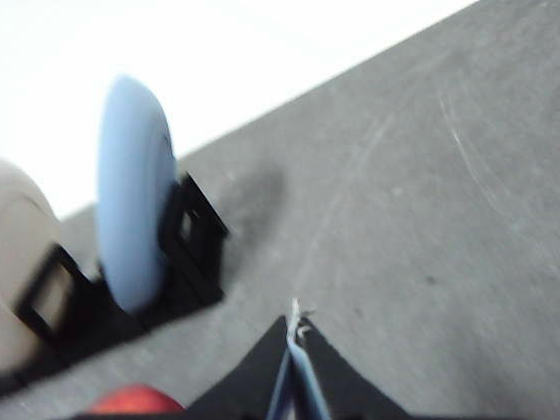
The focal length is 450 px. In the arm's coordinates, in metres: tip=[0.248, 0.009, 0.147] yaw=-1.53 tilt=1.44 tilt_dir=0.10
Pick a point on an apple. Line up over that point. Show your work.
Apple: pixel (136, 402)
Spot straight below the gripper: below the image
Error right in the image ≈ -0.125 m
Error up in the image ≈ 0.070 m
Image right, in the arm's axes = (cos(yaw), sin(yaw)) = (cos(-1.53), sin(-1.53)) = (0.041, -0.999)
Image up, in the arm's axes = (-sin(yaw), cos(yaw)) = (0.999, 0.041)
Move = error right * image right + error up * image up = -0.125 * (0.041, -0.999) + 0.070 * (0.999, 0.041) = (0.065, 0.128) m
Target = tip + move = (0.248, 0.009) + (0.065, 0.128) = (0.313, 0.137) m
Distance to move = sqrt(0.065^2 + 0.128^2) = 0.144 m
Lined up before the move (within 0.02 m)? 0.144 >= 0.02, so no
